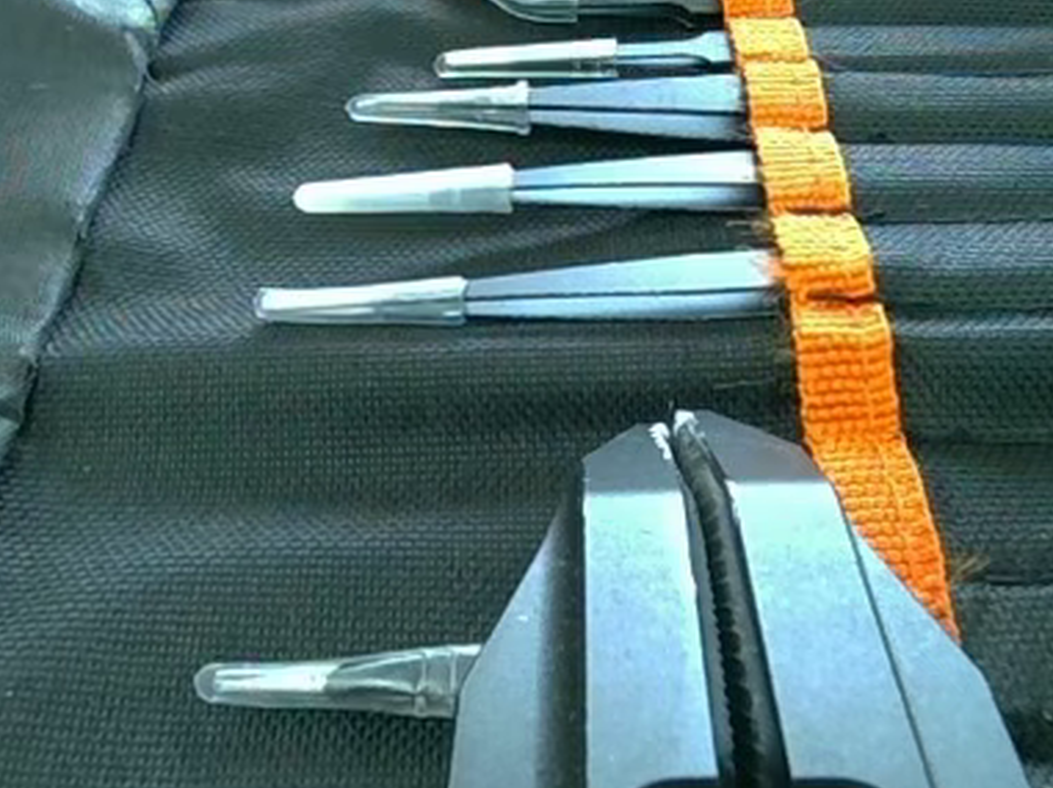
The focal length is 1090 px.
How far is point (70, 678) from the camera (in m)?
0.10
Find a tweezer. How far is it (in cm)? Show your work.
Location: (689, 288)
Endpoints: (258, 312), (777, 281)
Size in the image = √((777 - 258)² + (312 - 281)²) = 520 px
Actual size ≈ 5.7 cm
Distance = focal length · actual size / size in the image = 1090 · 5.7 / 520 = 11.9 cm
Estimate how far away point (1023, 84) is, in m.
0.14
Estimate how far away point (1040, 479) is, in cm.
10.5
